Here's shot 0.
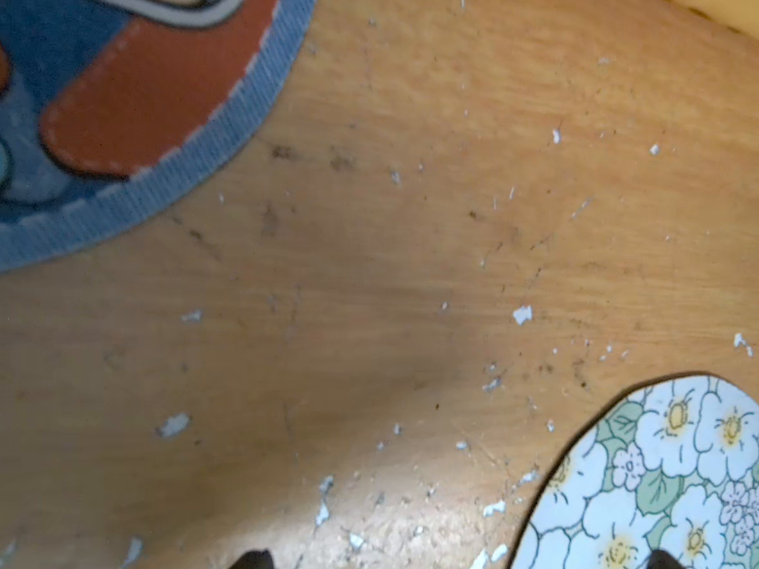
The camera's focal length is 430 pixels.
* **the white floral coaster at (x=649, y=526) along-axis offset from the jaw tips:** 6.2 cm
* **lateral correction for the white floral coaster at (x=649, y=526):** right
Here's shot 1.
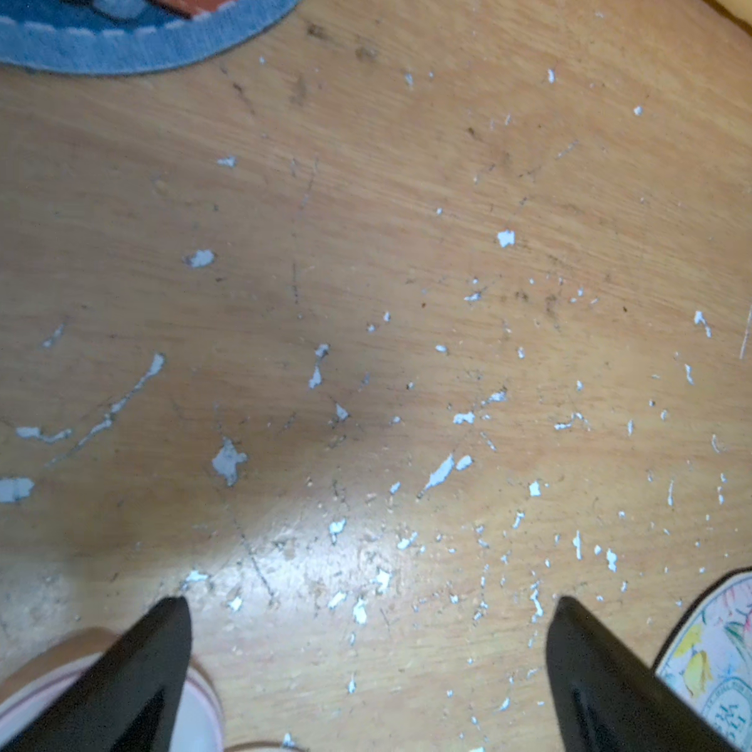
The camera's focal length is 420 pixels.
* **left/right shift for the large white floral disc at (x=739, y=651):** right 22.1 cm
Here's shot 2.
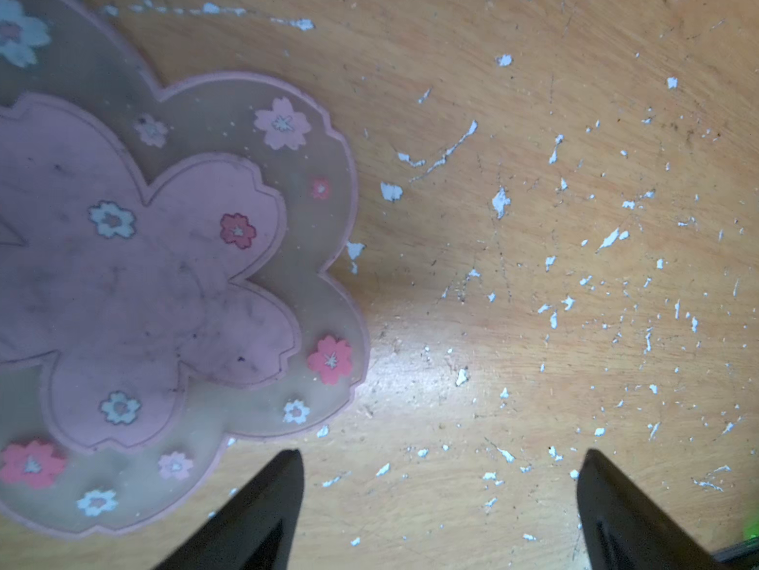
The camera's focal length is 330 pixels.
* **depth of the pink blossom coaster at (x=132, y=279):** 10.3 cm
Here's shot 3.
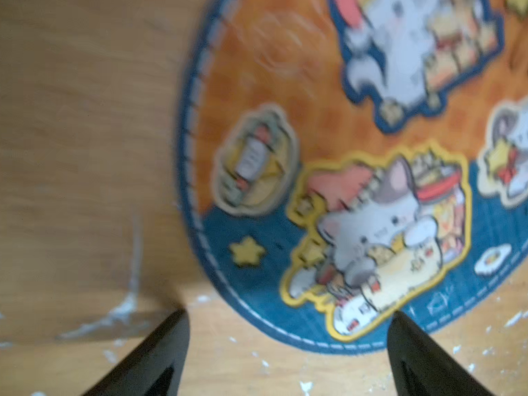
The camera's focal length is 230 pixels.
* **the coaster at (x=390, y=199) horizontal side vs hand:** right
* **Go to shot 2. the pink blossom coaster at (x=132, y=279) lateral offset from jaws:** left 9.3 cm
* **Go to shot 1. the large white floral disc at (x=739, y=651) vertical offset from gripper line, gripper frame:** down 15.0 cm
